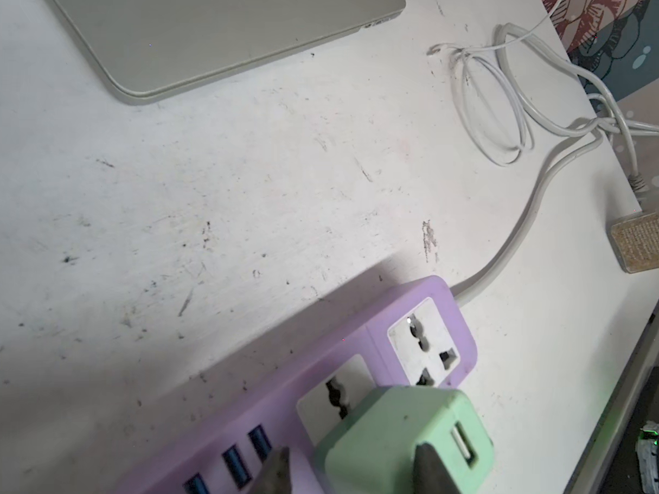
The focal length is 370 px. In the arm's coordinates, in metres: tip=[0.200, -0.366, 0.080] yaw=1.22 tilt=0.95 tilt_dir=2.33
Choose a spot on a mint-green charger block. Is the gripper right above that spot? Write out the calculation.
Mint-green charger block: at (405, 416)
Where the gripper would land: (258, 438)
Gap right in the picture ≈ 0.025 m
Gap up in the picture ≈ 0.009 m
Picture right, in the arm's axes = (cos(yaw), sin(yaw)) = (cos(1.22), sin(1.22)) = (0.344, 0.939)
Picture up, in the arm's axes = (-sin(yaw), cos(yaw)) = (-0.939, 0.344)
Move = gap right * picture right + gap up * picture up = 0.025 * (0.344, 0.939) + 0.009 * (-0.939, 0.344) = (0.000, 0.027) m
New position = tip + move = (0.200, -0.366) + (0.000, 0.027) = (0.200, -0.339) m
Distance to move = sqrt(0.000^2 + 0.027^2) = 0.027 m
Lined up (within 0.02 m)? 0.027 >= 0.02, so no
